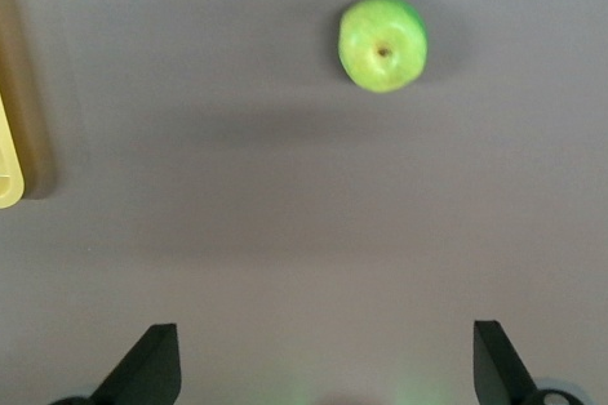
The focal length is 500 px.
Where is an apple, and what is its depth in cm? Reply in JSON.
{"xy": [384, 38], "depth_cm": 39.6}
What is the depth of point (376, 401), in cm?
64.9
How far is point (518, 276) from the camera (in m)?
0.560
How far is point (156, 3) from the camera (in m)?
0.462
